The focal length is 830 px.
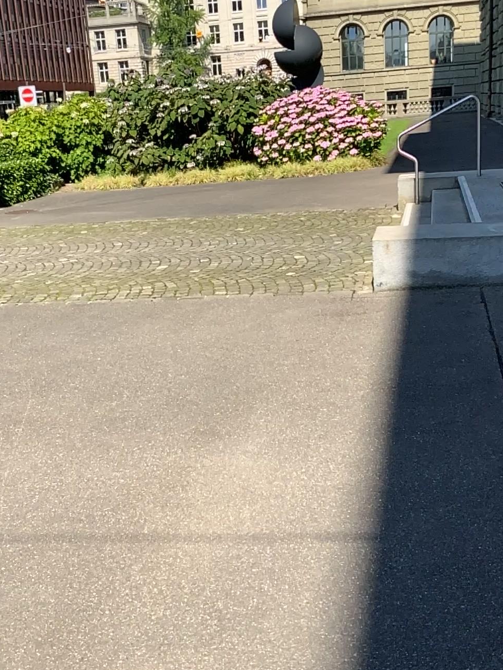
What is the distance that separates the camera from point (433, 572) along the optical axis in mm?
2699

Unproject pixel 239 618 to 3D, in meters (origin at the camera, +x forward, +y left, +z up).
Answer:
(2.57, 0.04, -0.86)

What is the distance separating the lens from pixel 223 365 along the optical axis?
4934 millimetres

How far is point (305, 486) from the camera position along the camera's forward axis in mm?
3377

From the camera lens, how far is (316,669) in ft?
7.59

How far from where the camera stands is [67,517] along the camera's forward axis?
3.25 m

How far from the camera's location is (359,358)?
15.8 feet

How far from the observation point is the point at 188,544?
3022 millimetres

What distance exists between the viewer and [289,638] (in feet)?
8.04

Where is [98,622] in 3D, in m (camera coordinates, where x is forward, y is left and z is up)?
(2.59, 0.47, -0.88)

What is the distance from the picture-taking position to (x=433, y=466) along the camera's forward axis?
11.2ft

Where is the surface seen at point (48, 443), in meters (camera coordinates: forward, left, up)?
(3.96, 0.96, -0.51)
